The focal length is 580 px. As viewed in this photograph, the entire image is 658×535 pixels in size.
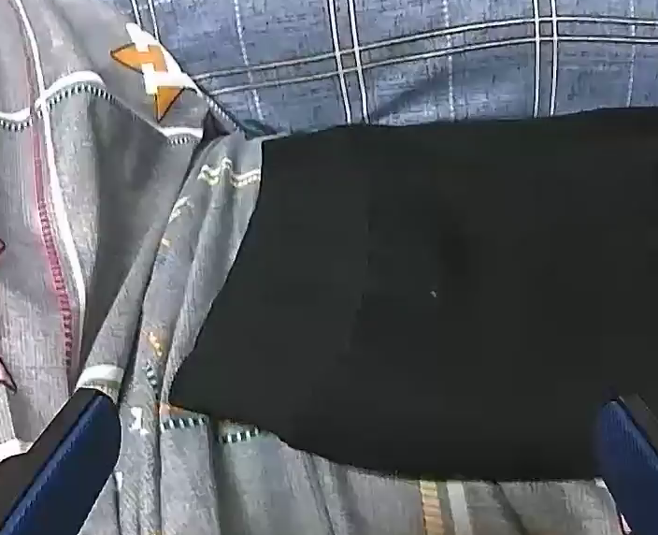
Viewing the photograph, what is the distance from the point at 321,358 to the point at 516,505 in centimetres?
9.9

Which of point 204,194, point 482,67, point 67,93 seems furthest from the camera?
point 482,67

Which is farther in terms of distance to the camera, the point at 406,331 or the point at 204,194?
the point at 204,194

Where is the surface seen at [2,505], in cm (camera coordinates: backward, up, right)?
(-7.2, -3.6, -5.0)

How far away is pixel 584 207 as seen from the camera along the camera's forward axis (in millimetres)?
294

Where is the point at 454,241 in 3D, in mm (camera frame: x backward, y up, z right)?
(-292, 13, 65)

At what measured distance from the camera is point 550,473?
18.5 centimetres

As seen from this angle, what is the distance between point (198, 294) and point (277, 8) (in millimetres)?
241

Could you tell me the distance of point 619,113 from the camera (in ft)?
1.198

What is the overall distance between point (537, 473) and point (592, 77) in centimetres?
35.1

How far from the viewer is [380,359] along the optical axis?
235 mm

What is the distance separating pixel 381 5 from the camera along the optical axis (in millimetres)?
397

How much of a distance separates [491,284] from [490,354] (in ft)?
0.151

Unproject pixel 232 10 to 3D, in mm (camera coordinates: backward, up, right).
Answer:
(-402, 194, -75)

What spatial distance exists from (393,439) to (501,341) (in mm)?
67

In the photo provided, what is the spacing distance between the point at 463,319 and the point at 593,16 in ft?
0.983

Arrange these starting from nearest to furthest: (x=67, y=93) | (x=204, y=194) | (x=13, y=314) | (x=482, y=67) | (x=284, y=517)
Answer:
(x=284, y=517) < (x=13, y=314) < (x=67, y=93) < (x=204, y=194) < (x=482, y=67)

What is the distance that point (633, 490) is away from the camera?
90mm

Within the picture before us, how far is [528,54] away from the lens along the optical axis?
40.8 cm

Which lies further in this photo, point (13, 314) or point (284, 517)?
point (13, 314)

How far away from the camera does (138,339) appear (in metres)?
0.252

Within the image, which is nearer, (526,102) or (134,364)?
(134,364)

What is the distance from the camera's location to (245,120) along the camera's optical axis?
45.7 centimetres
